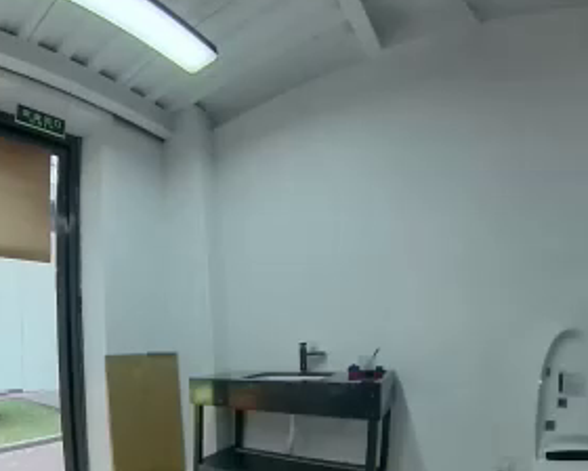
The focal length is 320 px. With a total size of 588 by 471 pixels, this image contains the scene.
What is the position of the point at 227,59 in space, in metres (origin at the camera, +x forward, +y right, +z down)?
(2.315, -0.376, -1.269)

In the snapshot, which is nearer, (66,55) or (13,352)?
(13,352)

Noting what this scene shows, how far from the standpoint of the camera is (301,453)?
5.544 ft

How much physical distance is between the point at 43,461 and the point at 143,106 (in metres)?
2.705

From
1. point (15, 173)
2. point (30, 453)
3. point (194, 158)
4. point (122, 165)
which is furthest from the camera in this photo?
point (194, 158)

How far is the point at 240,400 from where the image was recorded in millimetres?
1455

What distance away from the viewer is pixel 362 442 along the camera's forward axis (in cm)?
160.9

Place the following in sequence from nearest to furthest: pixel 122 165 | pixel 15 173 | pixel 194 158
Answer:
1. pixel 15 173
2. pixel 122 165
3. pixel 194 158

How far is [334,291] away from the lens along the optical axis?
1.973m

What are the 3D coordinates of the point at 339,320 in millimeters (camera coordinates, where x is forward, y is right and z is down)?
(1917, 277, 475)

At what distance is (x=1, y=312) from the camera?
1269mm

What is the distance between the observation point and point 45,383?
1.370 metres

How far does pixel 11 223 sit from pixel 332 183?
6.622ft

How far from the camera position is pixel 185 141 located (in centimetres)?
252.5

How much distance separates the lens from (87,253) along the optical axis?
1.828m

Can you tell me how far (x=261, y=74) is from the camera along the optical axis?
8.263ft

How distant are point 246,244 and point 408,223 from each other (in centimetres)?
102.4

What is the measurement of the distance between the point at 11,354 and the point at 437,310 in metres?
2.409

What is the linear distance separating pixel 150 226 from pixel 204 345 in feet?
3.160

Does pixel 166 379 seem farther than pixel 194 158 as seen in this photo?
No

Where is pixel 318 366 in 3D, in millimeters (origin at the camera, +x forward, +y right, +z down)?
(1879, 179, 756)

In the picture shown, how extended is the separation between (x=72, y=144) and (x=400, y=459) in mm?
3012

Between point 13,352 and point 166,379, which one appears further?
point 166,379
